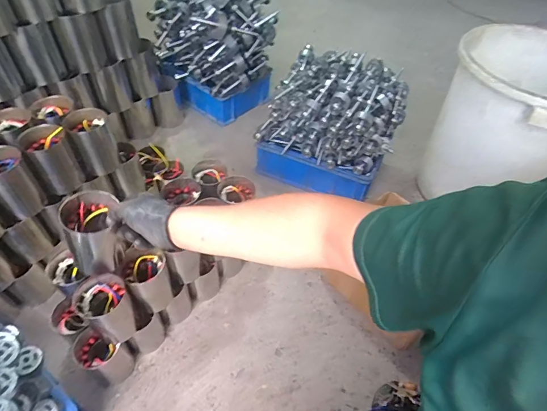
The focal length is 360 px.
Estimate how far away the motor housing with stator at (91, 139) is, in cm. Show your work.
Edges: (79, 109), (107, 174)
True size: about 17.3 cm
Apparent size = sqrt((107 - 79)^2 + (174 - 109)^2) = 71 px
Depth = focal length * true size / apparent size = 360 * 17.3 / 71 = 87.7 cm
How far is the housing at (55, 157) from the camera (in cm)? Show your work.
Edges: (30, 127), (72, 194)
True size: about 18.2 cm
Apparent size = sqrt((72 - 30)^2 + (194 - 127)^2) = 79 px
Depth = focal length * true size / apparent size = 360 * 18.2 / 79 = 82.9 cm
